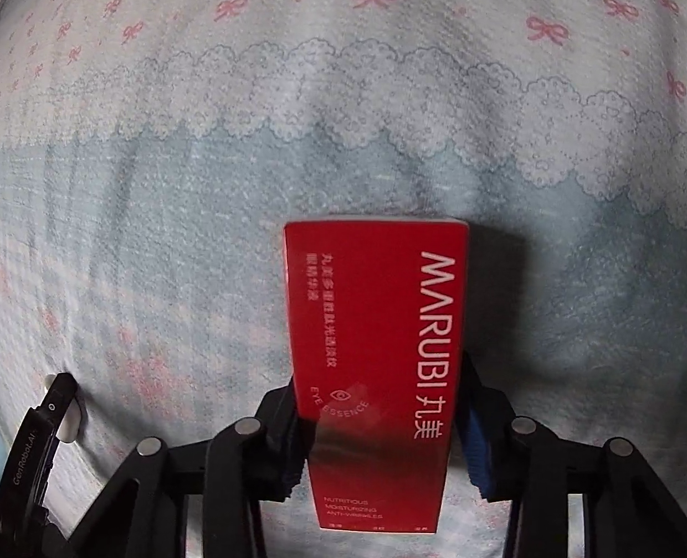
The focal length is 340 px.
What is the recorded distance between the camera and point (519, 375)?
0.306 feet

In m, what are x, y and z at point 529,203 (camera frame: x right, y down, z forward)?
(0.051, -0.021, 0.083)

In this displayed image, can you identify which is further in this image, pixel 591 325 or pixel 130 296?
pixel 130 296

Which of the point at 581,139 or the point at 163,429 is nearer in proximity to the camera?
the point at 581,139

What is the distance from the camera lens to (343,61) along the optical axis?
0.087 metres

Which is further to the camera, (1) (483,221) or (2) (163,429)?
(2) (163,429)

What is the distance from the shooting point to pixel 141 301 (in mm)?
125

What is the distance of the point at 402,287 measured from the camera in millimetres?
72

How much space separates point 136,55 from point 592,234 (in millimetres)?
183

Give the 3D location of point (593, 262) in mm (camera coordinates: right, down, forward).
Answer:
(73, -5, 80)

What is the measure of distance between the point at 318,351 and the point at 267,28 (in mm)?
103

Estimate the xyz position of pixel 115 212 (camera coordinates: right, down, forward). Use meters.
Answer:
(-0.098, -0.027, 0.119)

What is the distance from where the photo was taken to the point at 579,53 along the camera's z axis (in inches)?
2.64

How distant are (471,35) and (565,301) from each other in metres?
0.084

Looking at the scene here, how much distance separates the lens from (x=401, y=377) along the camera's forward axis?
0.077 m

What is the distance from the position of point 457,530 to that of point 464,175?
0.145m

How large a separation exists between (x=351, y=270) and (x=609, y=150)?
3.28 inches

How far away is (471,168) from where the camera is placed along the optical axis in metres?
0.085

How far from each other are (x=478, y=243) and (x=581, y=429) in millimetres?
79

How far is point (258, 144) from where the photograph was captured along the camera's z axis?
9.9 cm

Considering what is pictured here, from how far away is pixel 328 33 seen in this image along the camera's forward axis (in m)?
0.085
